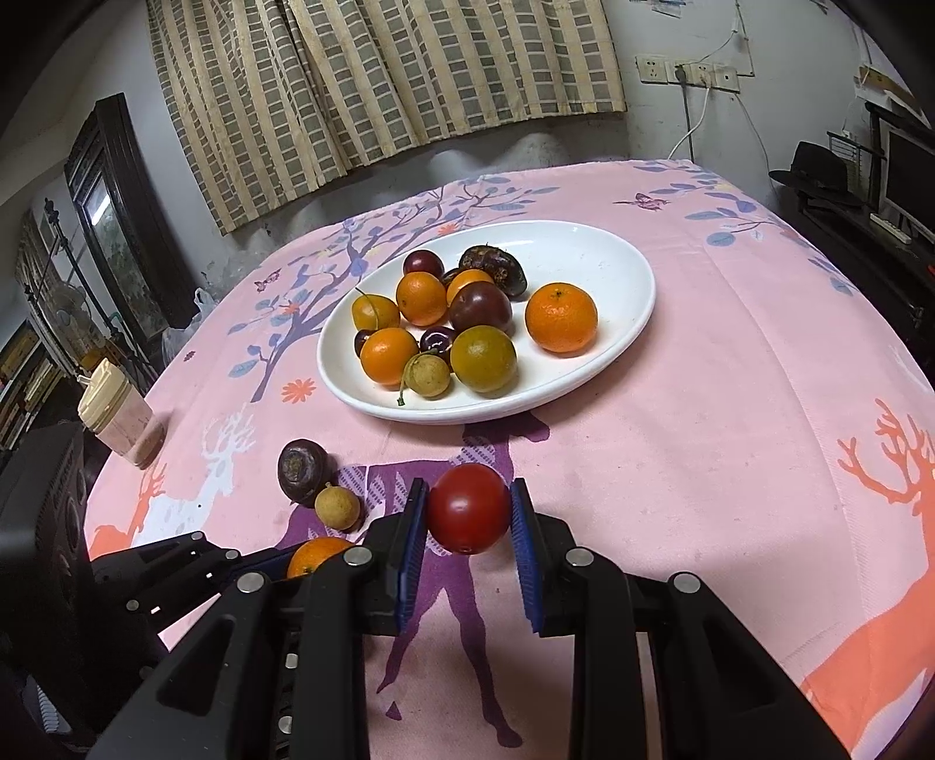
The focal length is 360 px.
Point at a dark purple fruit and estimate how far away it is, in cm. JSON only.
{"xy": [478, 301], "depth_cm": 22.3}
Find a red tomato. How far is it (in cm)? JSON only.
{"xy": [468, 502], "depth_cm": 10.9}
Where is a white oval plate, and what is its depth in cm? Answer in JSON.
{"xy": [592, 259], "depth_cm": 28.6}
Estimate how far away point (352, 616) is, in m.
0.060
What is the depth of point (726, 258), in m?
0.238
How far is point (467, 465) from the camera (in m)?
0.120
